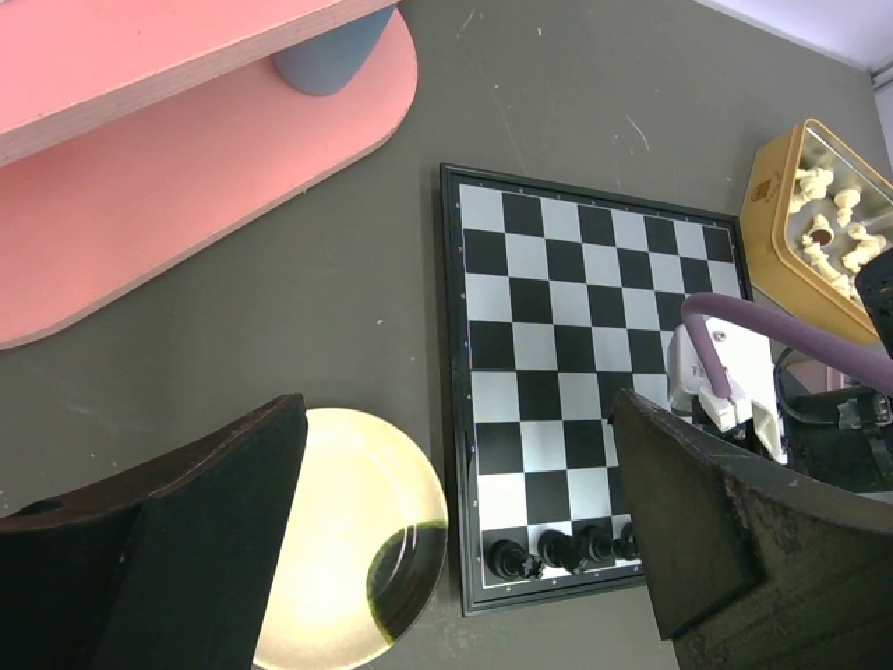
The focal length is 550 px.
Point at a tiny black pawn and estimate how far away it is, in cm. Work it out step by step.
Location: (512, 564)
Opposite edges: (514, 542), (514, 579)
Apparent size = 579 − 542 = 37 px
Physical size ≈ 2.3 cm
Distance from the camera = focal length × physical size / apparent size = 550 × 2.3 / 37 = 34.2 cm
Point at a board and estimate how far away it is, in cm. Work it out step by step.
Location: (568, 279)
Opposite edges: (592, 192), (613, 586)
Apparent size = √((613 − 592)² + (586 − 192)²) = 395 px
Physical size ≈ 31.0 cm
Distance from the camera = focal length × physical size / apparent size = 550 × 31.0 / 395 = 43.2 cm
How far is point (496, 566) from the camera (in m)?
0.35
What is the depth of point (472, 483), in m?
0.36
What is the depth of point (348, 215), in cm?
39.2
